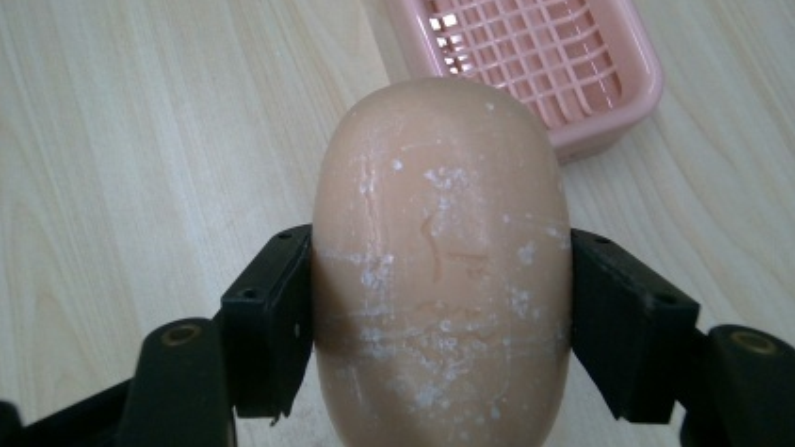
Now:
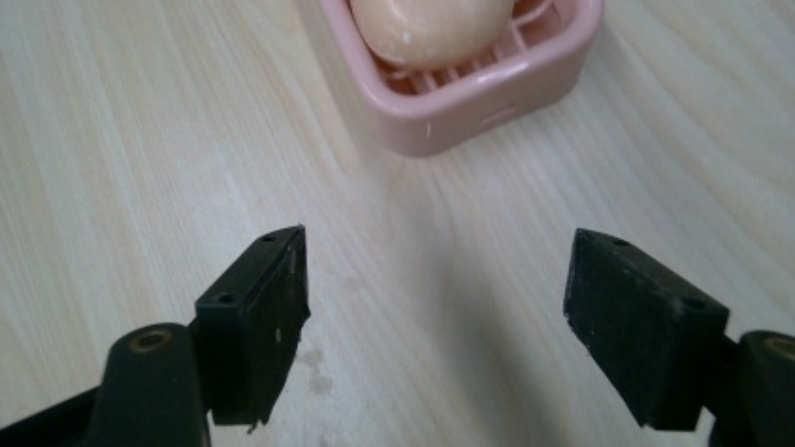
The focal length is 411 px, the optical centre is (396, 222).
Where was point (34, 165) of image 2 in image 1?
[87, 144]
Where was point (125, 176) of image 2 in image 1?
[180, 168]
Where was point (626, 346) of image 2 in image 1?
on the gripper
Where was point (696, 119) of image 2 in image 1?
[696, 192]
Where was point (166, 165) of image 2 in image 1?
[223, 163]
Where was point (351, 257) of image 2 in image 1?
hidden
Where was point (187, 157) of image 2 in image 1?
[245, 159]
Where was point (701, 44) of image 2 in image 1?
[708, 128]
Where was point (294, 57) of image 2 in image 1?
[356, 80]
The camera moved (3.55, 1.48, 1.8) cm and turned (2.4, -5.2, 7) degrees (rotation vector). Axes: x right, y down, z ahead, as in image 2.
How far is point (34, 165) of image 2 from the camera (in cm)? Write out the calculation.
Same point in image 1: (87, 144)
Lens distortion: small
Without the rotation = (87, 144) rotated by (-2.4, 5.2, -7) degrees = (138, 199)
Disparity in x = 138 - 34 = 104 px
Pixels from centre = 138 - 396 = -258 px
Depth = (focal length * move right - pixels from centre * move ahead) / disparity = (411 * 3.55 - (-258) * 1.8) / 104 = (1459.05 - (-464.4)) / 104 = 1923.45 / 104 = 18.5 cm
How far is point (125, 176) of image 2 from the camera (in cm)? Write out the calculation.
Same point in image 1: (180, 168)
Lens distortion: small
Without the rotation = (180, 168) rotated by (-2.4, 5.2, -7) degrees = (222, 211)
Disparity in x = 222 - 125 = 97 px
Pixels from centre = 222 - 396 = -174 px
Depth = (focal length * move right - pixels from centre * move ahead) / disparity = (411 * 3.55 - (-174) * 1.8) / 97 = (1459.05 - (-313.2)) / 97 = 1772.25 / 97 = 18.3 cm
